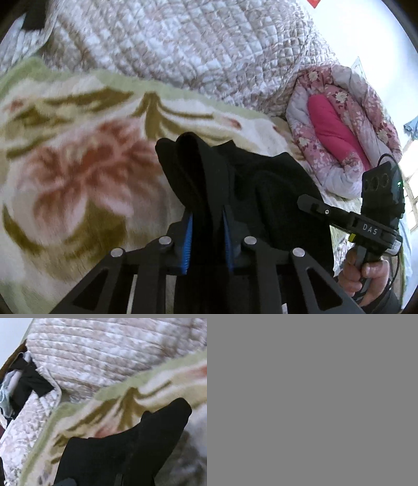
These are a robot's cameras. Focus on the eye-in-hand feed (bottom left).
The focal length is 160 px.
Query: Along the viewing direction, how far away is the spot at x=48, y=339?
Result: About 0.616 m from the camera.
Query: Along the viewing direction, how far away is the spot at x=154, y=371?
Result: About 0.395 m from the camera.
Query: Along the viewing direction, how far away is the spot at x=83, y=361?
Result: About 0.573 m from the camera.
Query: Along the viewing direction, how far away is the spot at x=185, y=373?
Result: About 0.290 m from the camera.
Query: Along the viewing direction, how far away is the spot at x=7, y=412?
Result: About 0.749 m from the camera.
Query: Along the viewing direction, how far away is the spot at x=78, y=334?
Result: About 0.536 m from the camera.
